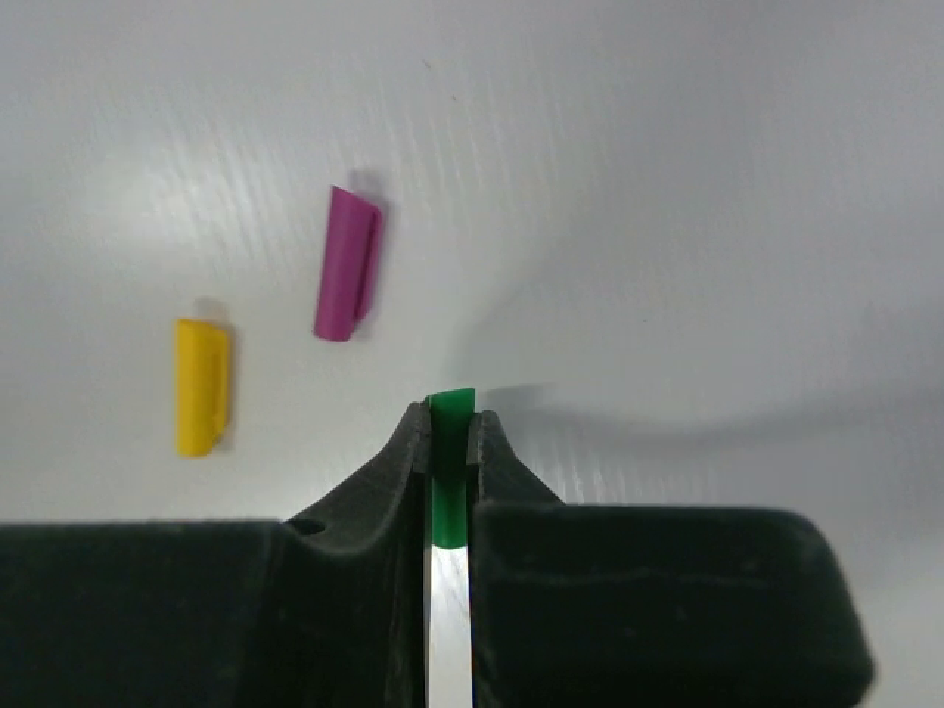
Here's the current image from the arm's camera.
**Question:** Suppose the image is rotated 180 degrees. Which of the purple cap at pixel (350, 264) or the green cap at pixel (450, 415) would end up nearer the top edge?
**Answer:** The green cap.

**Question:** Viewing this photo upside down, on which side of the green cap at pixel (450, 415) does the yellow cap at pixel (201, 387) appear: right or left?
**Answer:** Right.

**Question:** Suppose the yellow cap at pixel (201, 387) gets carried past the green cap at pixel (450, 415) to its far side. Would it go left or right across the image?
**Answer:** Right.

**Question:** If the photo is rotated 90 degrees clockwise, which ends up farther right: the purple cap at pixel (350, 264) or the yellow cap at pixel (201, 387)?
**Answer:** The purple cap.

